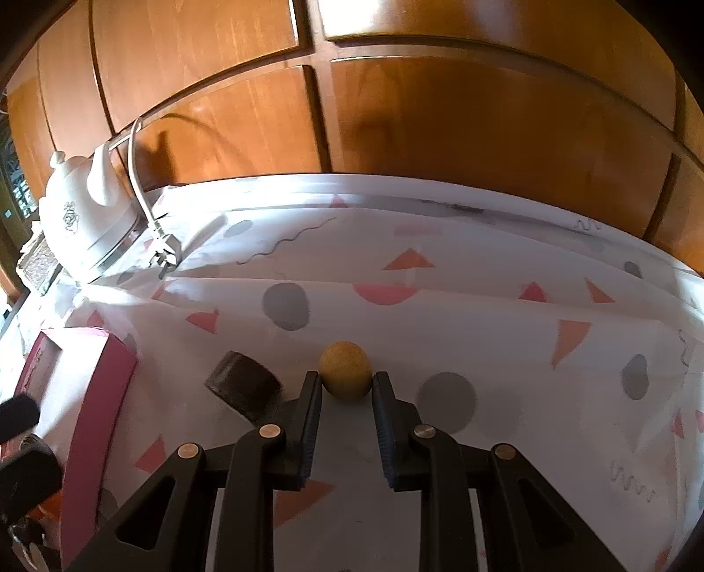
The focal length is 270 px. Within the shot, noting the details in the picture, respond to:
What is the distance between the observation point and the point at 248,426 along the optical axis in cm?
12.1

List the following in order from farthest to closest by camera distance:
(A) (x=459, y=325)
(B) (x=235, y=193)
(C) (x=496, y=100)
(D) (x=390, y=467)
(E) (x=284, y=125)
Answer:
(B) (x=235, y=193) → (E) (x=284, y=125) → (C) (x=496, y=100) → (A) (x=459, y=325) → (D) (x=390, y=467)

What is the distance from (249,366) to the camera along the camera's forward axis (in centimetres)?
11.4

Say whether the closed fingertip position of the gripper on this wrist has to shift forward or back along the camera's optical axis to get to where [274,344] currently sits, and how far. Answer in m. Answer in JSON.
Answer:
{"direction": "forward", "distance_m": 0.020}

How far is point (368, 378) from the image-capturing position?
0.120 metres

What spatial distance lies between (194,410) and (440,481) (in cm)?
12.9

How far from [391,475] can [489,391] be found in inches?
3.09

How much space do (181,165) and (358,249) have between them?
292mm

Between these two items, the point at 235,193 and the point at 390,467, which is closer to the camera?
the point at 390,467

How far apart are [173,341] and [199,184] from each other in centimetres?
21.4

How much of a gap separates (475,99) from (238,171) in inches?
10.48

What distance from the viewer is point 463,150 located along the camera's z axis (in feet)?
0.643

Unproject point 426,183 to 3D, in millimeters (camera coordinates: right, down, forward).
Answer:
(70, -107, 213)

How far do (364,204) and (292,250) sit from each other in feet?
0.255

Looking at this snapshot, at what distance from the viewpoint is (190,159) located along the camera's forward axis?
275mm

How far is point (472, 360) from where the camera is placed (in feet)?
0.406

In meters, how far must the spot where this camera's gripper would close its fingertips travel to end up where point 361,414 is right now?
0.018

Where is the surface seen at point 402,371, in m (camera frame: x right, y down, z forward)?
(0.028, 0.033, 0.132)

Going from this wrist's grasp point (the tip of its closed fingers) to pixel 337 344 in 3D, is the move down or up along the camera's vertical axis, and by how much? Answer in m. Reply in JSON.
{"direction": "up", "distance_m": 0.018}

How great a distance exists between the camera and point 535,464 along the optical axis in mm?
89

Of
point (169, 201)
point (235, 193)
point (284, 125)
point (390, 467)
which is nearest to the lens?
point (390, 467)

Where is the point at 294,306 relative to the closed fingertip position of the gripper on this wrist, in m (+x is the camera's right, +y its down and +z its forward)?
(-0.030, -0.036, 0.020)

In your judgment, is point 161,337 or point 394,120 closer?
point 161,337

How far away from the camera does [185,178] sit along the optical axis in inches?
11.81

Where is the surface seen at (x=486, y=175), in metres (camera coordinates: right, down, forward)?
(0.129, -0.120, 0.204)

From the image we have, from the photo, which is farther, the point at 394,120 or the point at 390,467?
the point at 394,120

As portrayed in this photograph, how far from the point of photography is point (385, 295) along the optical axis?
0.446ft
